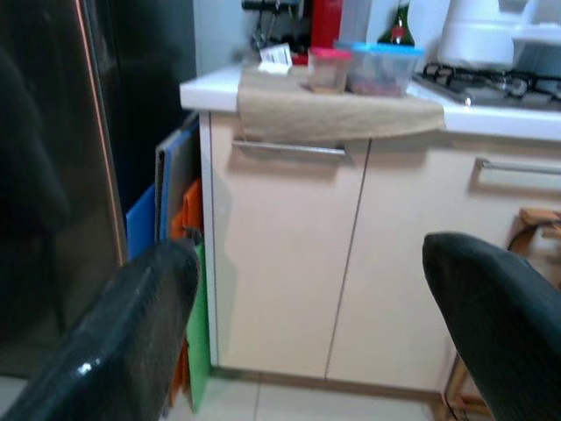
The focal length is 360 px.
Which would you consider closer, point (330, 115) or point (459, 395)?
point (330, 115)

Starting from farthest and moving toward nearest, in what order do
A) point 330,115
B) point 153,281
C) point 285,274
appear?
point 285,274 → point 330,115 → point 153,281

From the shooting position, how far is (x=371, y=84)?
0.595 m

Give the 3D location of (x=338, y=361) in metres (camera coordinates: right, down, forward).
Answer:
(0.133, 0.366, 0.858)

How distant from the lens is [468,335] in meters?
0.080

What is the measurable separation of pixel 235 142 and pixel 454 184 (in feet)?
1.284

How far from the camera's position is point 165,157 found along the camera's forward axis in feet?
1.828

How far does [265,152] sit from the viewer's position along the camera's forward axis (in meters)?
0.629

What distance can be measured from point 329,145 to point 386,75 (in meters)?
0.146

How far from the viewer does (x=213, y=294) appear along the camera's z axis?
79.2cm

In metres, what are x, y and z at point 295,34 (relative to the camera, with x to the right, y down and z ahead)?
(0.032, -0.460, 0.937)

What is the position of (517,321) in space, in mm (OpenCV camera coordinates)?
(42, 20, 64)

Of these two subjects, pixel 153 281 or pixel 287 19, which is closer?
pixel 153 281

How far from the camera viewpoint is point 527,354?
0.204 ft

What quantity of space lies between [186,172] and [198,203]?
75 millimetres

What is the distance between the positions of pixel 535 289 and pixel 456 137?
0.594 meters

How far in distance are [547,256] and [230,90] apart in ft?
2.057

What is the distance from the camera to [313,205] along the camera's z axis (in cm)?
67.2

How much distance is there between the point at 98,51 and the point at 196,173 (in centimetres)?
26.5

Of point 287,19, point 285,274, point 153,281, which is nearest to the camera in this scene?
point 153,281

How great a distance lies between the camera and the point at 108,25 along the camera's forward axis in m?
0.527

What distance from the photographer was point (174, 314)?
81mm

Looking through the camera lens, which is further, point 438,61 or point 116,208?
point 438,61
